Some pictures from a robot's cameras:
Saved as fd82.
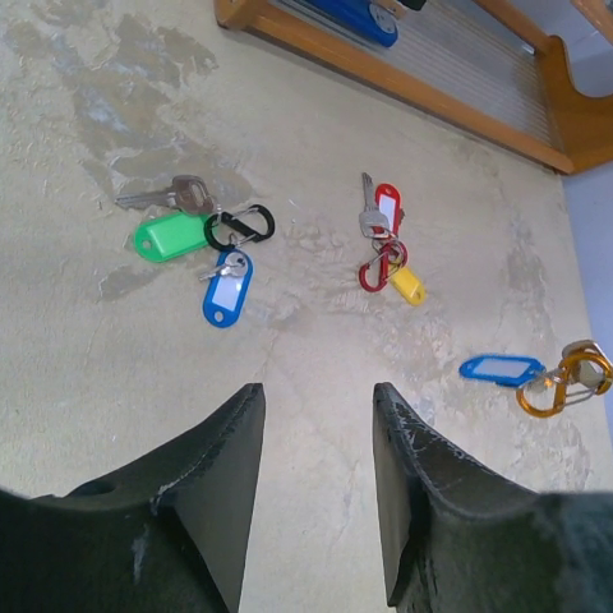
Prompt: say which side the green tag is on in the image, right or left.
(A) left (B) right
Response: A

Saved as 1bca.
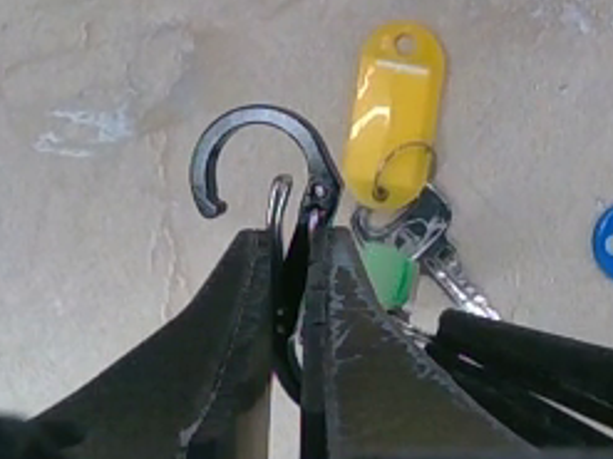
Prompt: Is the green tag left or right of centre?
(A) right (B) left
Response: A

